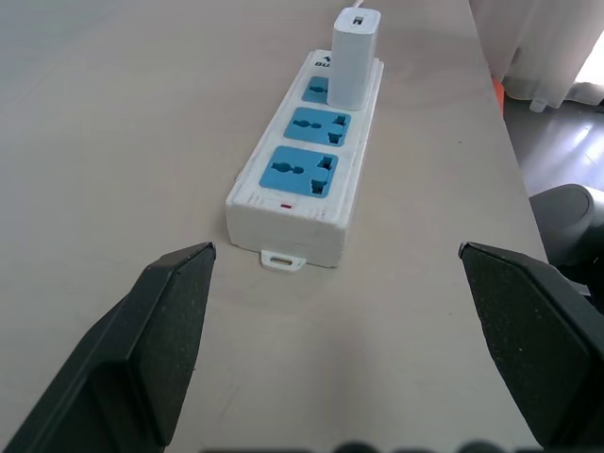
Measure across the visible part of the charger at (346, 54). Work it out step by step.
Physical size ≈ 2.3 cm
Edges: (332, 52), (373, 59)
Apparent size = √((373 - 332)² + (59 - 52)²) = 42 px
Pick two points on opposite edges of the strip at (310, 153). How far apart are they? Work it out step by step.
Physical size ≈ 5.6 cm
Edges: (258, 142), (362, 165)
Apparent size = √((362 - 258)² + (165 - 142)²) = 107 px
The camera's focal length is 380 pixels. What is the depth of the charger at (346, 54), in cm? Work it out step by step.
Depth = focal length · physical size / apparent size = 380 · 2.3 / 42 = 20.8 cm
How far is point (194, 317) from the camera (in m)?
0.086
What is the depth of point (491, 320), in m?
0.087
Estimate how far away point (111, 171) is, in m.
0.219
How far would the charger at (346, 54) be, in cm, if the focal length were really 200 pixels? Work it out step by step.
Depth = focal length · physical size / apparent size = 200 · 2.3 / 42 = 11.0 cm
